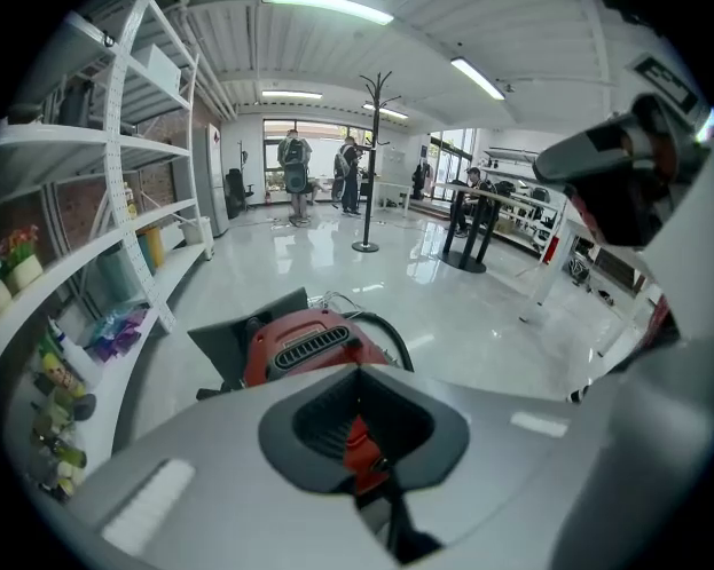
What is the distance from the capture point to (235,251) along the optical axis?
157.0 centimetres

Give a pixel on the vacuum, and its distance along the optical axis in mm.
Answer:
(305, 340), 222 mm

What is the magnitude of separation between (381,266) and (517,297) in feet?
4.003

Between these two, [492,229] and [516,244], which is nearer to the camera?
[492,229]

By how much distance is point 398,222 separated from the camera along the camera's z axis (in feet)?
10.013

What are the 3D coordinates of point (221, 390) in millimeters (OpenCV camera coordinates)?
(-485, 379, 475)

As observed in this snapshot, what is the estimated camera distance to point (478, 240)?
2.634 metres

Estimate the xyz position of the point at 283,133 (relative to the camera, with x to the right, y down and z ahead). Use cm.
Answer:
(-197.6, -407.9, 360.1)

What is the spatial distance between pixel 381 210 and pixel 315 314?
4515 mm

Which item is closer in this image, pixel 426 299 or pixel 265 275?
pixel 426 299

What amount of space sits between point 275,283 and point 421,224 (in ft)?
9.470

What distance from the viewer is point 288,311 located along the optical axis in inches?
14.34

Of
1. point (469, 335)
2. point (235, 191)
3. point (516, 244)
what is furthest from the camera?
point (235, 191)

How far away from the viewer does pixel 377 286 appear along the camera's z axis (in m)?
1.155

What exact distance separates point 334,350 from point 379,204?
5.410 meters

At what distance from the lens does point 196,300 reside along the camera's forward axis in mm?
882

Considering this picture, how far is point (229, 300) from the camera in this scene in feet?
3.029

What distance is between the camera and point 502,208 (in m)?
2.777
